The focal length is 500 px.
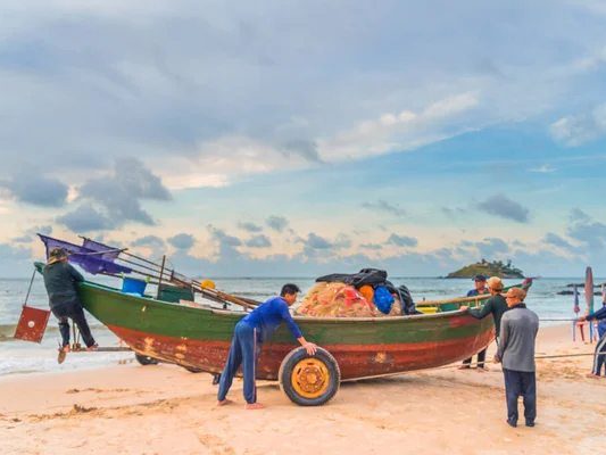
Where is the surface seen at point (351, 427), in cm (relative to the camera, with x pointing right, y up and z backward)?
(55, -224, -563)

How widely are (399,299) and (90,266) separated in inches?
197

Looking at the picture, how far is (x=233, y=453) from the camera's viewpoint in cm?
487

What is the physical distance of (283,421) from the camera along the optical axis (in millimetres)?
5788

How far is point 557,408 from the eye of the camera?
265 inches

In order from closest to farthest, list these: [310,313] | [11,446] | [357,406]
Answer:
[11,446]
[357,406]
[310,313]

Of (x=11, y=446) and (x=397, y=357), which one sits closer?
(x=11, y=446)

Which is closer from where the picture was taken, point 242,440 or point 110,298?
point 242,440

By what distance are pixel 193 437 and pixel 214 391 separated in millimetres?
2836

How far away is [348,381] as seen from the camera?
25.2 feet

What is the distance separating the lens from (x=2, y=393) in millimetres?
9044

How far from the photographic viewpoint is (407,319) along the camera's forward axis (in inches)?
288

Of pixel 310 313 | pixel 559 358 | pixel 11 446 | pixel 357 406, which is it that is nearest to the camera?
pixel 11 446

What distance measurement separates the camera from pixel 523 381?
18.9 ft

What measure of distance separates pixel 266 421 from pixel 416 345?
2.73 m

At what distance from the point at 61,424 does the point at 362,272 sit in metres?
4.79

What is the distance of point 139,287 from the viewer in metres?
8.10

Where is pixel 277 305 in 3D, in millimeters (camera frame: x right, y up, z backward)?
(-316, -987, -6359)

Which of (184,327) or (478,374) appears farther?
(478,374)

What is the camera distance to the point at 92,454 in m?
4.88

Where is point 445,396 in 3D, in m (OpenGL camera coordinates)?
(2.05, -2.44, -7.24)

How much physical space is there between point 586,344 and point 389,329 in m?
10.5

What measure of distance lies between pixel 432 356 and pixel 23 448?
5.44 metres
